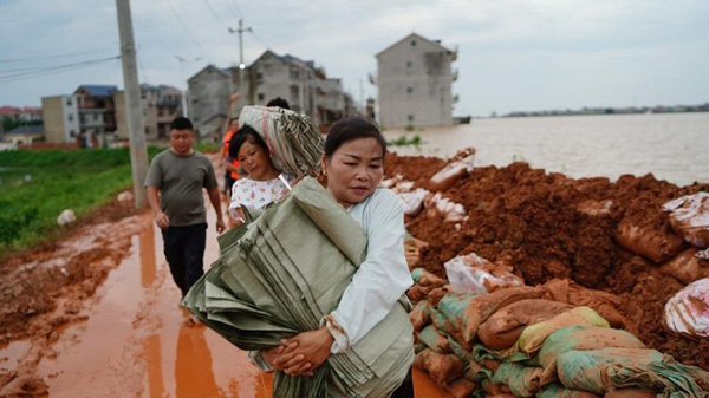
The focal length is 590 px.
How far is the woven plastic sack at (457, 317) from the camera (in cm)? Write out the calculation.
Endpoints: (460, 294), (461, 341)
Physical size ≈ 29.0 cm
Size in the image = √((461 - 460)² + (341 - 294)²) = 47 px
Distance = focal length · physical size / size in the image = 590 · 29.0 / 47 = 364.0 cm
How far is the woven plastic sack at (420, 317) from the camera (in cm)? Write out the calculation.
Endpoints: (420, 300), (420, 330)
Physical size ≈ 20.0 cm
Size in the image = 330 - 300 = 30 px
Distance = focal length · physical size / size in the image = 590 · 20.0 / 30 = 393.3 cm
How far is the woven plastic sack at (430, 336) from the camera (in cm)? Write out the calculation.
Endpoints: (423, 328), (447, 352)
Physical size ≈ 21.8 cm
Size in the image = √((447 - 423)² + (352 - 328)²) = 34 px
Distance = focal length · physical size / size in the image = 590 · 21.8 / 34 = 378.3 cm
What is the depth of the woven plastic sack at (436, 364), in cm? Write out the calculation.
Endpoints: (422, 350), (458, 378)
Physical size ≈ 27.2 cm
Size in the image = √((458 - 422)² + (378 - 350)²) = 46 px
Distance = focal length · physical size / size in the image = 590 · 27.2 / 46 = 348.9 cm
